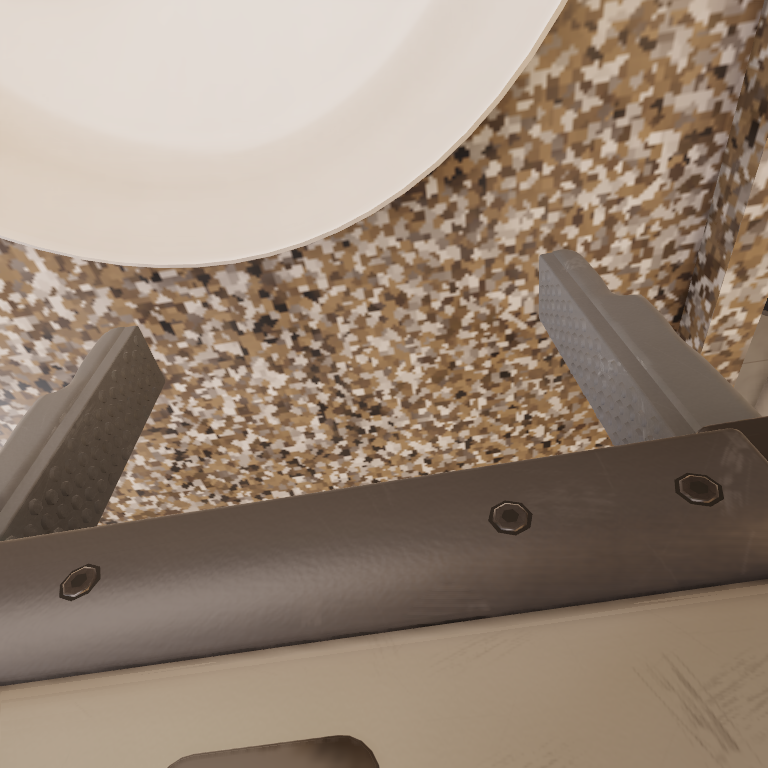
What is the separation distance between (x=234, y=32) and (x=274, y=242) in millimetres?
60

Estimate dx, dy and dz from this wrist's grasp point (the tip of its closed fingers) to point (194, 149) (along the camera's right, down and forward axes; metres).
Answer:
(-0.046, -0.054, 0.013)

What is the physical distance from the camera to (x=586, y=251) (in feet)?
0.709

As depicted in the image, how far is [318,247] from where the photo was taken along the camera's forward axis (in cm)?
20.8

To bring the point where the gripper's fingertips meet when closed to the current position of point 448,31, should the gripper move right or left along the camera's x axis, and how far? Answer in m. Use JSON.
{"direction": "right", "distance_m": 0.029}

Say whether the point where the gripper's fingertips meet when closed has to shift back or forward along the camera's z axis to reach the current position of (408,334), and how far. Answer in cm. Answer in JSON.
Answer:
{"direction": "forward", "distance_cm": 8.7}

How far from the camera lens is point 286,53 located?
0.503 feet

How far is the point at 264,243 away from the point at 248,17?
0.063 m

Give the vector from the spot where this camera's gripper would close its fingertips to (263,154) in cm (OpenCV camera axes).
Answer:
(-2.5, -5.2, 1.2)

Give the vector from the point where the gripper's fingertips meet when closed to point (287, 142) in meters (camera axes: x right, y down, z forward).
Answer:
(-0.017, -0.055, 0.011)

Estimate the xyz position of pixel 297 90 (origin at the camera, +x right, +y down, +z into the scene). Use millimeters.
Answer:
(-25, -86, 157)

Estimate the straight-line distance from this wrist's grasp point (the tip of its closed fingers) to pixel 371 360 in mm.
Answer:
96

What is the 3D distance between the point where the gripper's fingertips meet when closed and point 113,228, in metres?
0.072

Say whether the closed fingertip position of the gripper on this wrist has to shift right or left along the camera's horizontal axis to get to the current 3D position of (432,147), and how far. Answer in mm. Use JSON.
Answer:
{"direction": "right", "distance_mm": 25}

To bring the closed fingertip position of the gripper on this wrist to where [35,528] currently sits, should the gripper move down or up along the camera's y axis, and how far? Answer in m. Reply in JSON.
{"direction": "down", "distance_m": 0.044}

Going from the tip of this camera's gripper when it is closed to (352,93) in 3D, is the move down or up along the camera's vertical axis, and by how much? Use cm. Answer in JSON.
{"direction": "up", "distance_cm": 6.7}

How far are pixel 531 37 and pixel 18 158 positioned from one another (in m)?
0.142

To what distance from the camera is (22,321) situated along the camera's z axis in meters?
0.223

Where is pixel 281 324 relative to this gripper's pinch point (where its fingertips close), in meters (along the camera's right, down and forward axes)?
(-0.032, -0.008, 0.080)

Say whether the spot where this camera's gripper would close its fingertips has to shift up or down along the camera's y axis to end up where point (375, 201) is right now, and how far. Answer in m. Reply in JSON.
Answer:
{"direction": "up", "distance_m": 0.032}
